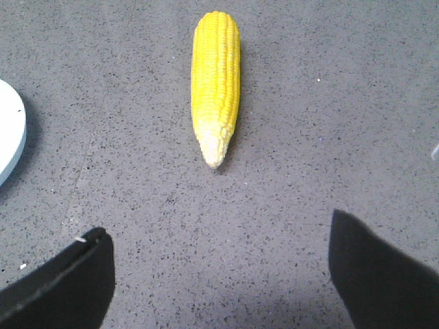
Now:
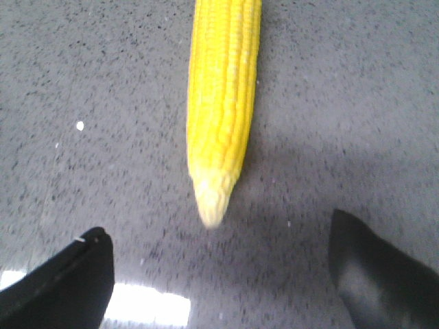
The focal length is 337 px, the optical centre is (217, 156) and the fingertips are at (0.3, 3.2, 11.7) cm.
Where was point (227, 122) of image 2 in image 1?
[220, 92]
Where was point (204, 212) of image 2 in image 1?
[208, 156]
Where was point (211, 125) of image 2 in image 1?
[209, 95]
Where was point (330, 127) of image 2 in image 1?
[301, 110]
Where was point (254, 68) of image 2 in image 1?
[237, 65]
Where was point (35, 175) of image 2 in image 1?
[74, 153]
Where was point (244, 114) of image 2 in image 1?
[233, 90]
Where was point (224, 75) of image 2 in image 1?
[216, 66]
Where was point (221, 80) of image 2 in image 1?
[214, 68]
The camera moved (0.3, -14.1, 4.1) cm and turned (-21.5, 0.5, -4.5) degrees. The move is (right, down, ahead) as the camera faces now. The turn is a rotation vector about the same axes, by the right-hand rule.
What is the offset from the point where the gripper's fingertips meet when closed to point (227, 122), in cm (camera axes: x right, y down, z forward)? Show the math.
In image 1: (220, 92)
Lens distortion: small
Without the rotation = (220, 92) rotated by (21.5, -0.5, 4.5) degrees = (229, -56)
Disparity in y = -56 - 122 = -178 px
Pixels from centre = -56 - 156 = -212 px
Depth = (focal length * move down - pixels from centre * move ahead) / disparity = (337 * (-14.1) - (-212) * 4.1) / (-178) = (-4751.7 - (-869.2)) / (-178) = -3882.5 / (-178) = 21.8 cm
Right of the camera = (x - centre x) * depth / focal length = (227 - 217) * 21.8 / 337 = 0.6 cm
Down from the camera = (y - centre y) * depth / focal length = (122 - 156) * 21.8 / 337 = -2.2 cm
From the fingertips = (right, down, depth) - fingertips = (0.6, -2.2, 21.8) - (0.3, 3.2, 11.7) = (0.3, -5.4, 10.1) cm
Between the fingers? no
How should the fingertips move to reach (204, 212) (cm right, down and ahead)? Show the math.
In image 1: (208, 156)
Lens distortion: small
Without the rotation = (208, 156) rotated by (21.5, -0.5, 4.5) degrees = (210, 22)
Disparity in y = 22 - 212 = -190 px
Pixels from centre = 22 - 156 = -134 px
Depth = (focal length * move down - pixels from centre * move ahead) / disparity = (337 * (-14.1) - (-134) * 4.1) / (-190) = (-4751.7 - (-549.4)) / (-190) = -4202.3 / (-190) = 22.1 cm
Right of the camera = (x - centre x) * depth / focal length = (204 - 217) * 22.1 / 337 = -0.9 cm
Down from the camera = (y - centre y) * depth / focal length = (212 - 156) * 22.1 / 337 = 3.7 cm
From the fingertips = (right, down, depth) - fingertips = (-0.9, 3.7, 22.1) - (0.3, 3.2, 11.7) = (-1.2, 0.5, 10.4) cm
Between the fingers? no
